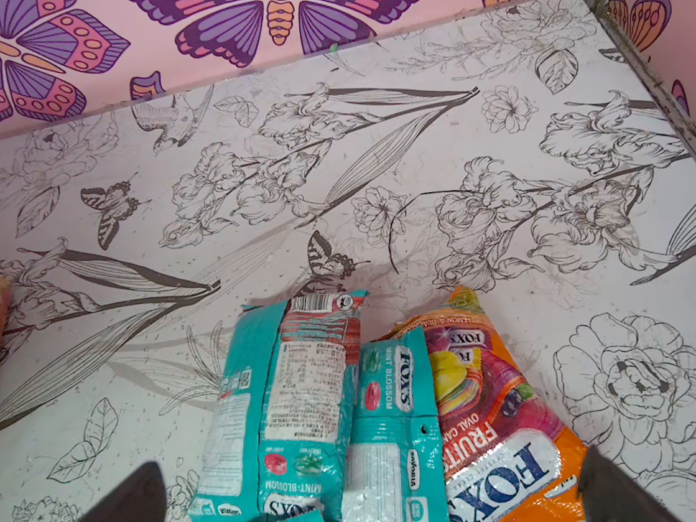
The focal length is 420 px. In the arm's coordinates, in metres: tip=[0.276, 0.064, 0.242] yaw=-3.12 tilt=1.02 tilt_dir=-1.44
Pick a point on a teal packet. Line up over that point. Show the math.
Teal packet: pixel (277, 447)
Going straight down, the gripper lands at: (426, 505)
Error right in the picture ~ -0.087 m
Error up in the picture ~ 0.030 m
Picture right, in the arm's axes = (cos(yaw), sin(yaw)) = (cos(-3.12), sin(-3.12)) = (-1.000, -0.022)
Picture up, in the arm's axes = (-sin(yaw), cos(yaw)) = (0.022, -1.000)
Move = error right * picture right + error up * picture up = -0.087 * (-1.000, -0.022) + 0.030 * (0.022, -1.000) = (0.088, -0.028) m
Goal = tip + move = (0.276, 0.064) + (0.088, -0.028) = (0.364, 0.036) m
Length of the move = sqrt(0.088**2 + (-0.028)**2) = 0.092 m
Lined up to begin with (within 0.02 m)? 0.092 >= 0.02, so no
